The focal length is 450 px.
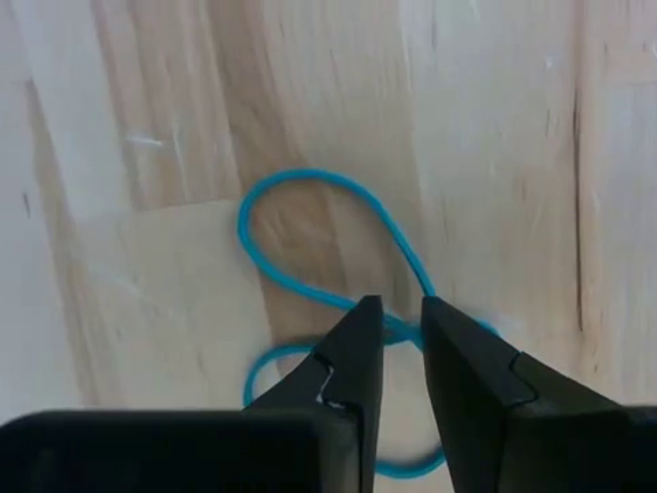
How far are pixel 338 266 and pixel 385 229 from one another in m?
0.01

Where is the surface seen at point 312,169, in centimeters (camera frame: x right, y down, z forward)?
(-0.4, -1.9, 11.0)

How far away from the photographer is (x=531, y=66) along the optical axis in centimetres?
10.0

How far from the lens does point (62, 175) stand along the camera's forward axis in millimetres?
117

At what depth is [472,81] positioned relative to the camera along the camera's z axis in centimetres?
10.2

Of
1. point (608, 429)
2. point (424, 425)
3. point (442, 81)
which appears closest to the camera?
point (608, 429)

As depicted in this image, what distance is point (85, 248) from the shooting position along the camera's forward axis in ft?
0.40

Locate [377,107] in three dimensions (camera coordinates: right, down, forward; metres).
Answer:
(0.012, -0.033, 0.105)

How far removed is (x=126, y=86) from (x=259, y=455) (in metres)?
0.10

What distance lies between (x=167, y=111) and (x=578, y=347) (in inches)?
4.76

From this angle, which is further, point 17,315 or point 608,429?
point 17,315

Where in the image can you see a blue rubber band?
[330, 240]

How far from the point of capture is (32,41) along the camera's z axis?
11.0 cm

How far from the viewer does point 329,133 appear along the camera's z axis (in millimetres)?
108

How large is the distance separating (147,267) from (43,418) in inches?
3.49

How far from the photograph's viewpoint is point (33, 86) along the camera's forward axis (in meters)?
0.11

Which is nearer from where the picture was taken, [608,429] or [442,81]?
[608,429]

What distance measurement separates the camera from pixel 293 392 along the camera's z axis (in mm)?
62
